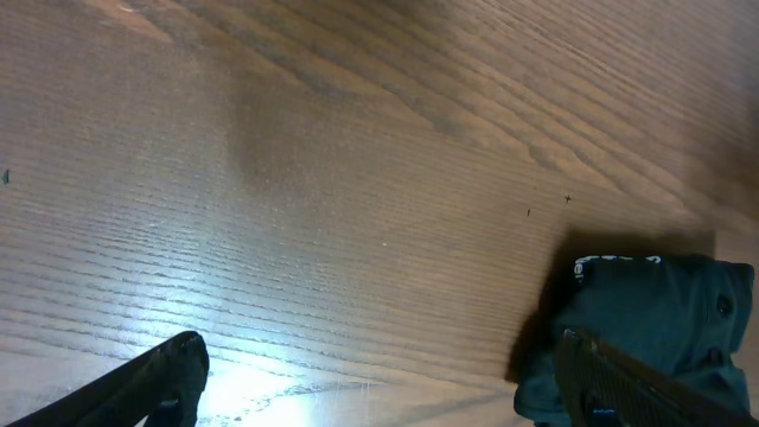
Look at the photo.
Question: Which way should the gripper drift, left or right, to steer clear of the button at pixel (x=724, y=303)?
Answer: left

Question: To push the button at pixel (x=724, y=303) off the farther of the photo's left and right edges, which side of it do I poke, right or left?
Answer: right

